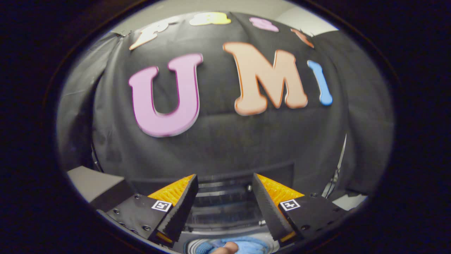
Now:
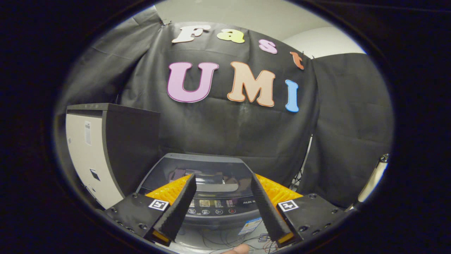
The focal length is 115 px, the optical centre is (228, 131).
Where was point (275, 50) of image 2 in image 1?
[275, 28]
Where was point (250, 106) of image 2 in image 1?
[277, 114]
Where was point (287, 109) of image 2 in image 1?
[322, 102]
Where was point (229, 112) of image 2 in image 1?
[245, 132]
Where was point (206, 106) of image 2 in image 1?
[203, 133]
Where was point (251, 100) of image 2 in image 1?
[276, 103]
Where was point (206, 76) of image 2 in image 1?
[185, 79]
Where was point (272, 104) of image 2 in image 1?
[305, 101]
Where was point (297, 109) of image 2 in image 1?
[331, 99]
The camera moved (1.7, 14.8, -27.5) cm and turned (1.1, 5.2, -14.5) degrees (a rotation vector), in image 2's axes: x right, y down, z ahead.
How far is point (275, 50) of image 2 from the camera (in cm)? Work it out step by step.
In image 1: (275, 28)
Lens distortion: too large to triangulate
Depth ≈ 65.3 cm
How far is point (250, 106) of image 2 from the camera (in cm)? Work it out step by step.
In image 1: (277, 114)
Lens distortion: too large to triangulate
Depth ≈ 65.8 cm
